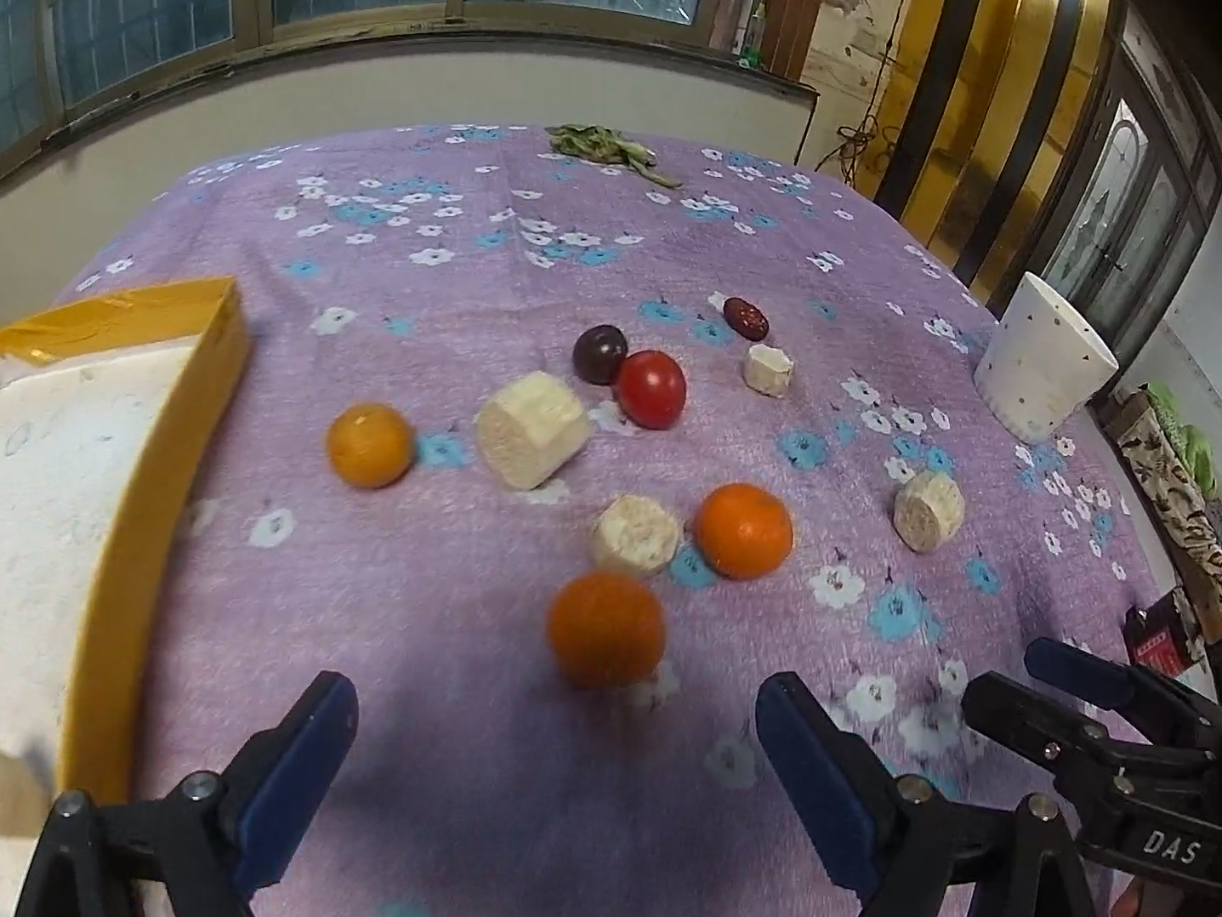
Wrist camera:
The estimated depth of the tomato from the camera is 201 mm.
A grasp on the tomato requires a jaw opening of about 29 mm.
Measured point to point, the yellow tray at (191, 321) and the tomato at (650, 386) are 235 mm apart.
